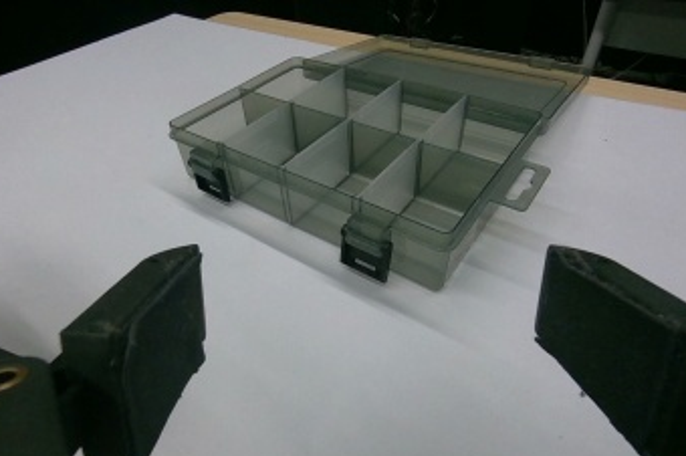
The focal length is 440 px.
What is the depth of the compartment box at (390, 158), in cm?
25.5
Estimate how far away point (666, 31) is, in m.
1.295
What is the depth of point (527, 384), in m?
0.182
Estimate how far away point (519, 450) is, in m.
0.163
